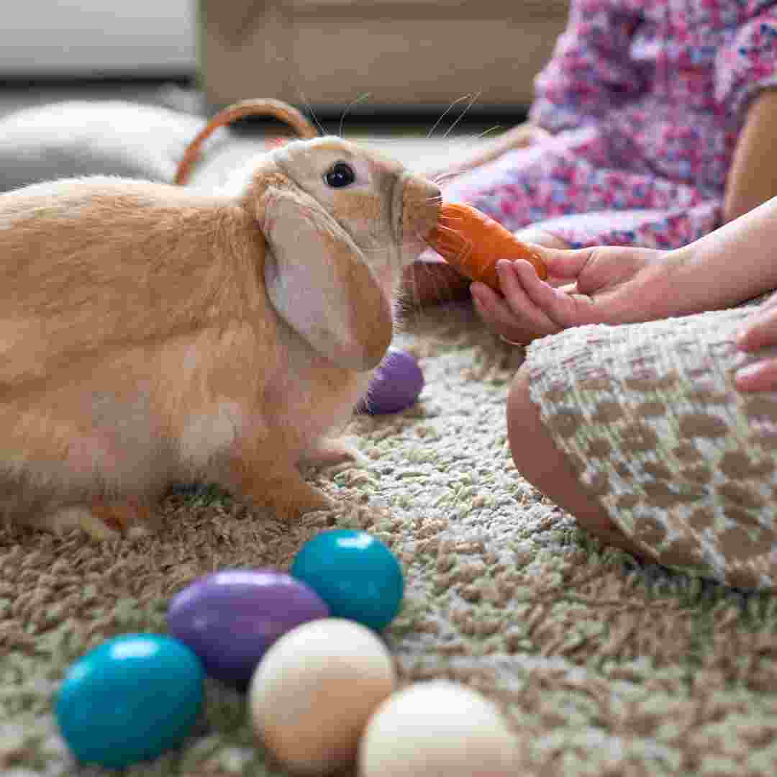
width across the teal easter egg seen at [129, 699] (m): 0.044
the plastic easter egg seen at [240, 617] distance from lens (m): 0.546
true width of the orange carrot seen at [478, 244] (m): 0.030
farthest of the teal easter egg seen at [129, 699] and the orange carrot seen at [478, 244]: orange carrot
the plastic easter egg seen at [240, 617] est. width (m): 0.041
